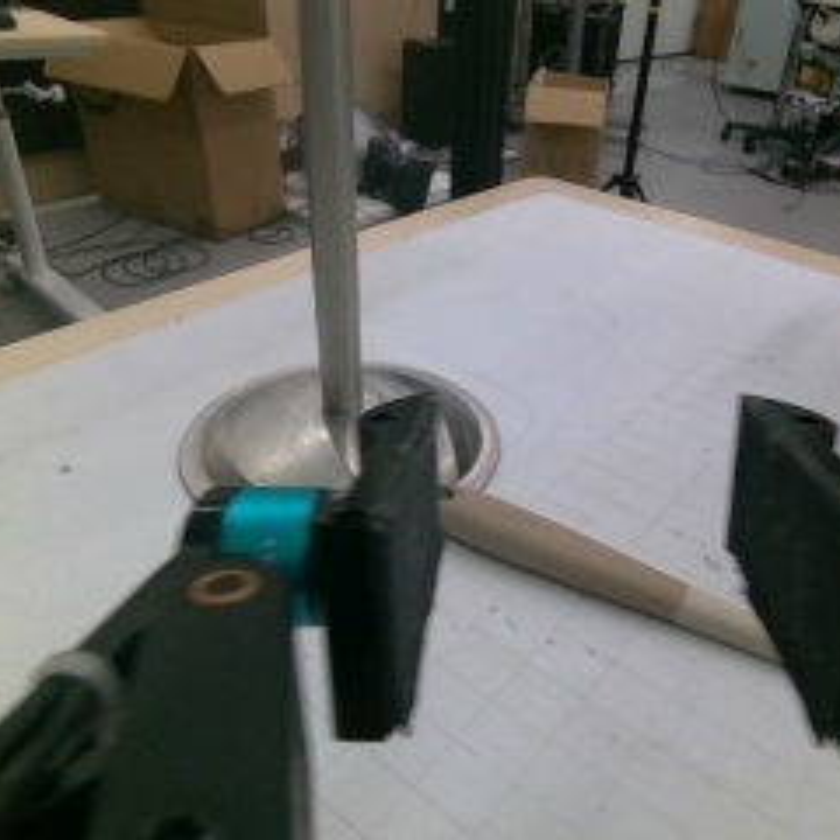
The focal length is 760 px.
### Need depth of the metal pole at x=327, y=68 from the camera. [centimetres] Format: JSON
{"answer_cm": 27.6}

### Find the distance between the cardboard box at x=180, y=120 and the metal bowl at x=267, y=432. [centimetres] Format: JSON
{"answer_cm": 202.5}

